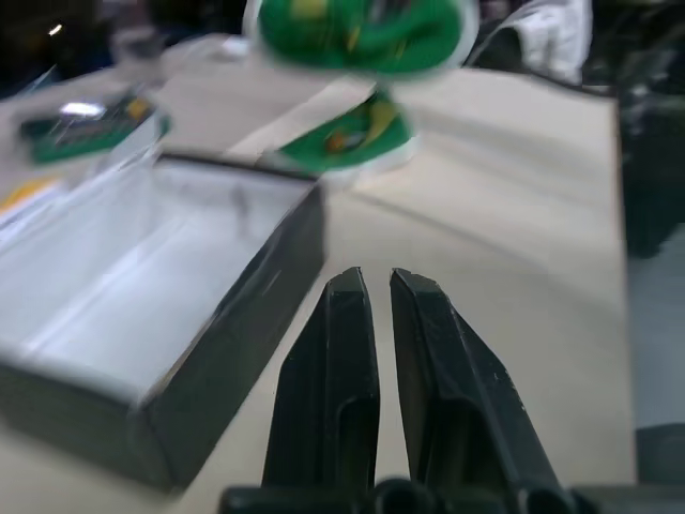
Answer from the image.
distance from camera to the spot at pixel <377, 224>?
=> About 33.4 centimetres.
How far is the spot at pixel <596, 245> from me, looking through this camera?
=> About 31.4 centimetres.
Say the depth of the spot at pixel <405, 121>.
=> About 41.8 centimetres.
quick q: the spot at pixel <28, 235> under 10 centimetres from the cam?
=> Nope.
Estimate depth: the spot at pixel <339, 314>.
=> About 7.4 centimetres.
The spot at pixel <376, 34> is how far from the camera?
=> About 29.9 centimetres.
